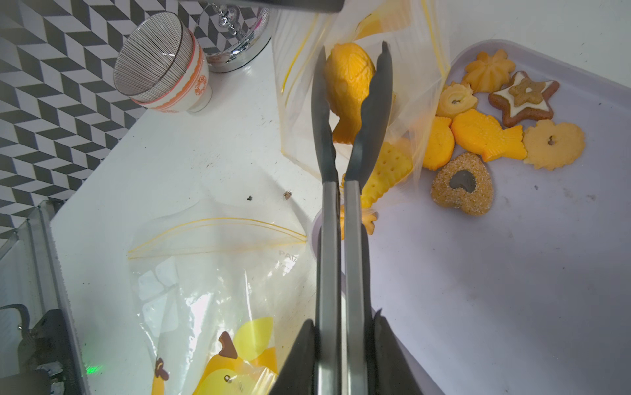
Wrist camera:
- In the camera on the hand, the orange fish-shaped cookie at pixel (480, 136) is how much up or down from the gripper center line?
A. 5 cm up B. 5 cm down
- A. 5 cm up
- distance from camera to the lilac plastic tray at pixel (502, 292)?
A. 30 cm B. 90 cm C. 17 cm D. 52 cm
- C. 17 cm
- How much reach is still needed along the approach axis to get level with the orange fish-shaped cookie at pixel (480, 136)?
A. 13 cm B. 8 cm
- A. 13 cm
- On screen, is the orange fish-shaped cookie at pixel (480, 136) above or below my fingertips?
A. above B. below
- A. above
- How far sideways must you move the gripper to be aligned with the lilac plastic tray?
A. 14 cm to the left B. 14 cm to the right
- B. 14 cm to the right
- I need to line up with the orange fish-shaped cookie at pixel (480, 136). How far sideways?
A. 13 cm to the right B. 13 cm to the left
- A. 13 cm to the right
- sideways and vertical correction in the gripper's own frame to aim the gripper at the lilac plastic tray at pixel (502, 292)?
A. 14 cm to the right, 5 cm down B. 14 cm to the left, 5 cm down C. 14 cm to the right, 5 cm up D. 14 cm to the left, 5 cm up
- A. 14 cm to the right, 5 cm down
